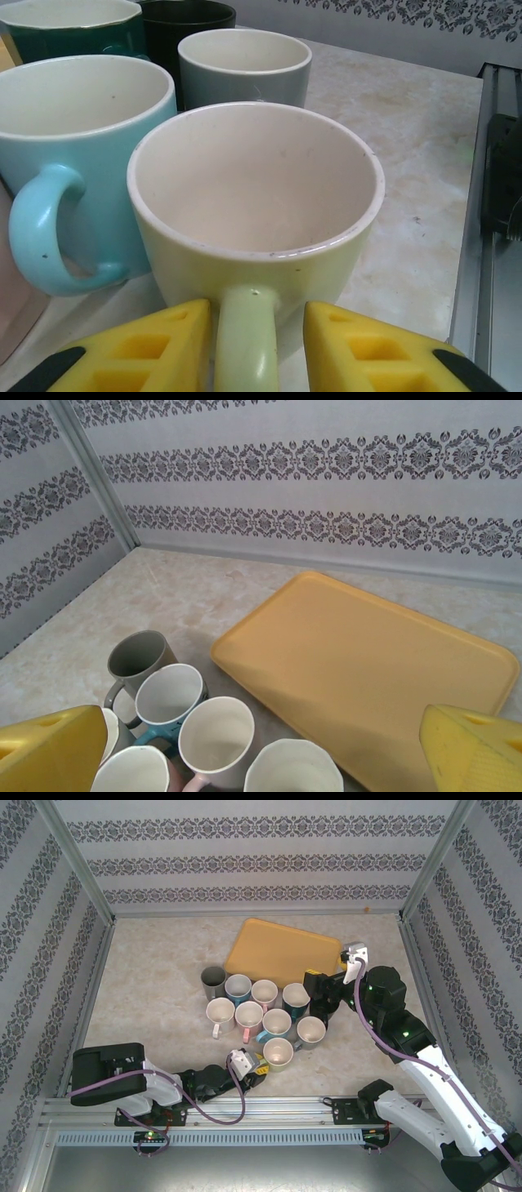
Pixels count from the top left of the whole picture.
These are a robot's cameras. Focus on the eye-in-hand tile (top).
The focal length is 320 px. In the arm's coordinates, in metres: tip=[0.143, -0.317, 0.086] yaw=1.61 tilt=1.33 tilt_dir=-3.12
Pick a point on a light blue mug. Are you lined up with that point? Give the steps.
Light blue mug: at (73, 138)
Going straight down, the gripper lands at: (258, 316)
Offset right in the image: about -0.065 m
Offset up in the image: about 0.047 m
Image right, in the arm's axes = (cos(yaw), sin(yaw)) = (cos(1.61), sin(1.61)) = (-0.039, 0.999)
Image up, in the arm's axes = (-sin(yaw), cos(yaw)) = (-0.999, -0.039)
Move = offset right * image right + offset up * image up = -0.065 * (-0.039, 0.999) + 0.047 * (-0.999, -0.039) = (-0.044, -0.067) m
Goal = tip + move = (0.143, -0.317) + (-0.044, -0.067) = (0.099, -0.384) m
Distance to move = sqrt((-0.044)^2 + (-0.067)^2) = 0.080 m
Lined up (within 0.02 m)? 0.080 >= 0.02, so no
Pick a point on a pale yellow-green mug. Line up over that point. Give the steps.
Pale yellow-green mug: at (253, 188)
Going straight down, the gripper lands at: (258, 316)
Offset right in the image: about -0.001 m
Offset up in the image: about 0.071 m
Image right, in the arm's axes = (cos(yaw), sin(yaw)) = (cos(1.61), sin(1.61)) = (-0.039, 0.999)
Image up, in the arm's axes = (-sin(yaw), cos(yaw)) = (-0.999, -0.039)
Move = offset right * image right + offset up * image up = -0.001 * (-0.039, 0.999) + 0.071 * (-0.999, -0.039) = (-0.071, -0.004) m
Goal = tip + move = (0.143, -0.317) + (-0.071, -0.004) = (0.072, -0.321) m
Distance to move = sqrt((-0.071)^2 + (-0.004)^2) = 0.071 m
Lined up to begin with (within 0.02 m)? 0.071 >= 0.02, so no
